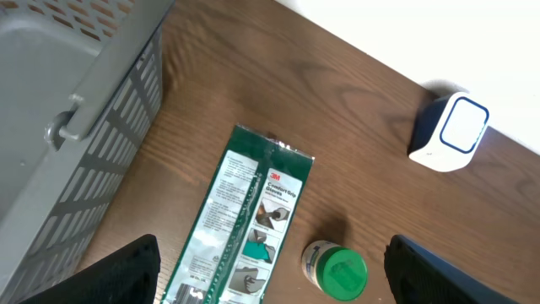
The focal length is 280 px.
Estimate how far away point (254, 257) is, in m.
0.399
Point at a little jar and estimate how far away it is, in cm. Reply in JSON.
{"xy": [337, 270], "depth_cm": 35.8}
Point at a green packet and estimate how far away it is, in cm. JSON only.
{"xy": [245, 220], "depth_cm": 40.5}
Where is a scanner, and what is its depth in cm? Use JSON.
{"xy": [449, 133], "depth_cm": 45.7}
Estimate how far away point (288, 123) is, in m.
0.462
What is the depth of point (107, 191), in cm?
29.3
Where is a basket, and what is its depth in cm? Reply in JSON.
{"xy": [77, 127], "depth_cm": 13.4}
